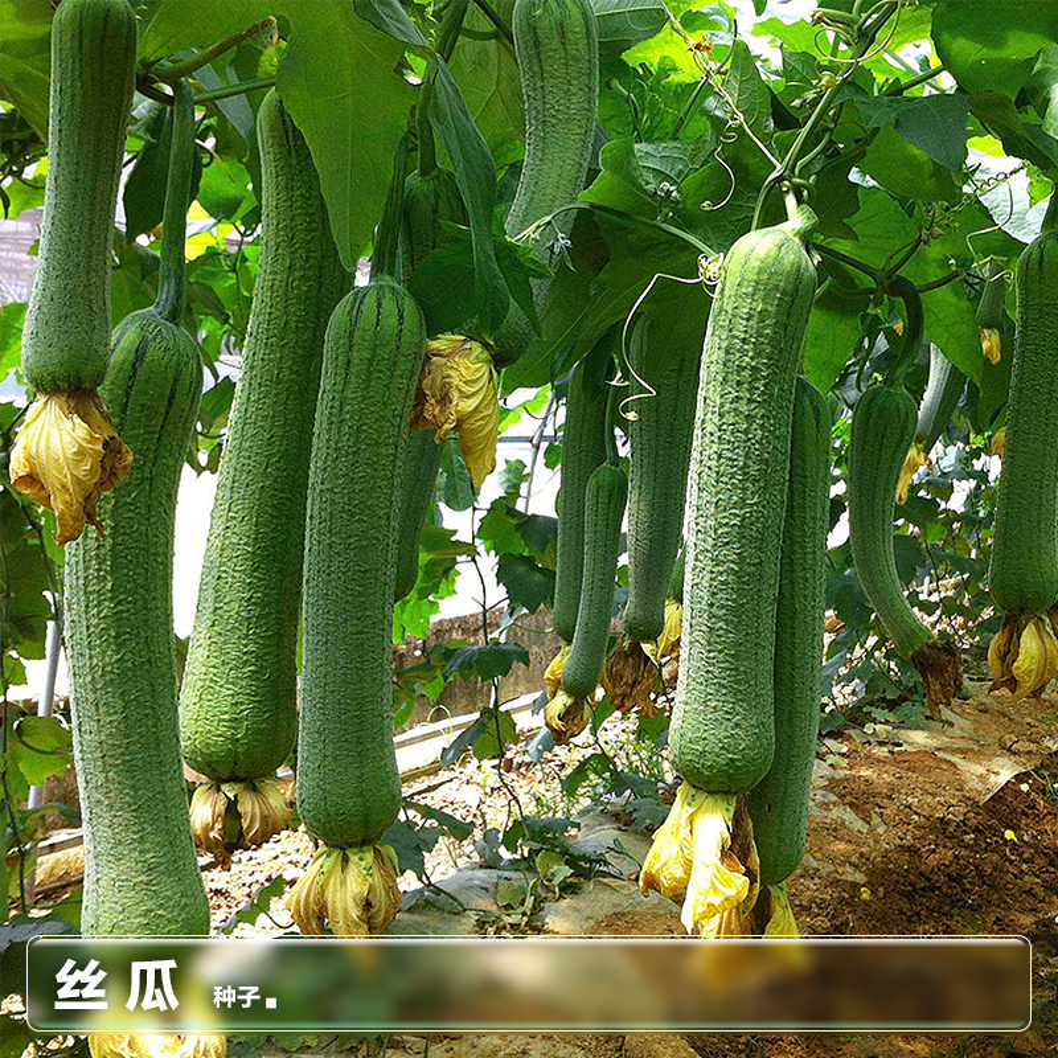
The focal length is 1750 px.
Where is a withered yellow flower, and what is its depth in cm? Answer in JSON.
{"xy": [69, 458], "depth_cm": 78.6}
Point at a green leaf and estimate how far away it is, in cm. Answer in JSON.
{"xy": [472, 193], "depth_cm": 89.0}
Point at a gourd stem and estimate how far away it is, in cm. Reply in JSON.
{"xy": [176, 205], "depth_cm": 87.2}
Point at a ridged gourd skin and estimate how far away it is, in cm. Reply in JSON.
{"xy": [265, 483], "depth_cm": 86.3}
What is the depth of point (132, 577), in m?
0.834
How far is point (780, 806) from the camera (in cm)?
85.9
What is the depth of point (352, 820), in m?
0.823
